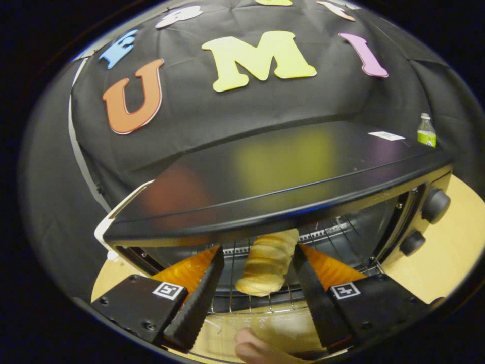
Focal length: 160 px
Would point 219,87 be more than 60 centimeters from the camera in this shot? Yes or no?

No

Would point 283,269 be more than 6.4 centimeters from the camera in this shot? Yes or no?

Yes

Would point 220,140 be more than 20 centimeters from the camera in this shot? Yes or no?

Yes

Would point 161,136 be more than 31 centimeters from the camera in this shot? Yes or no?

Yes

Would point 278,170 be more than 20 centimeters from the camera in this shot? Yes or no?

No

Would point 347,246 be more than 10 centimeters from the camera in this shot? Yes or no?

Yes

